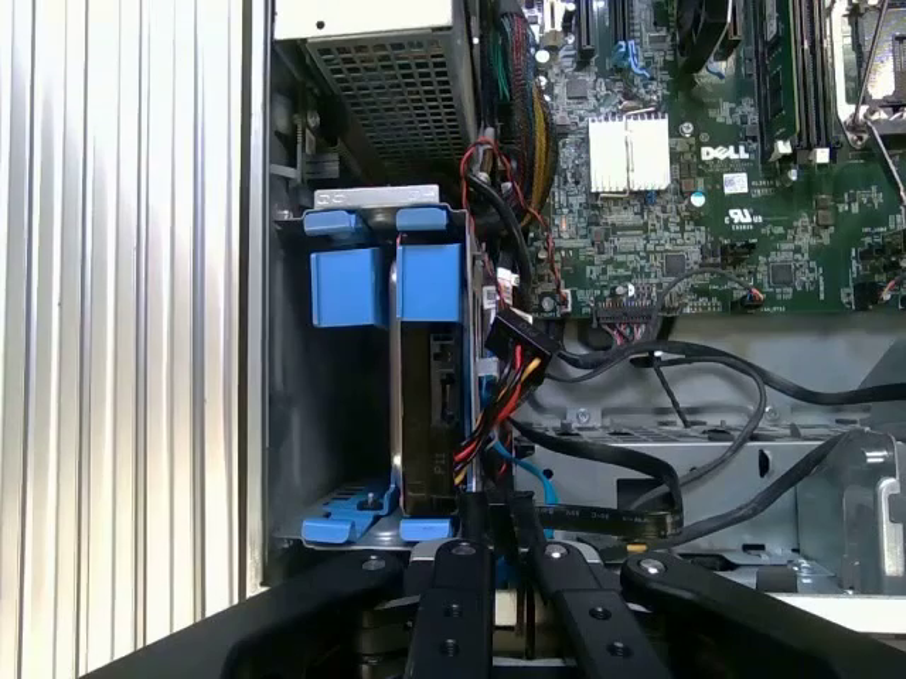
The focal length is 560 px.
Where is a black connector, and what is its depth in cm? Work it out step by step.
Location: (511, 331)
Edge pixels: (493, 325), (547, 364)
Apparent size = √((547 − 493)² + (364 − 325)²) = 67 px
True size ≈ 2.2 cm
Depth = focal length × true size ÷ apparent size = 560 × 2.2 ÷ 67 = 18.4 cm
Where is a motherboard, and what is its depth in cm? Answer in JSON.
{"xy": [746, 183], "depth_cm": 31.6}
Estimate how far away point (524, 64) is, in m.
0.260
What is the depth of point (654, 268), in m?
0.318
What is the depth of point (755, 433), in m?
0.246
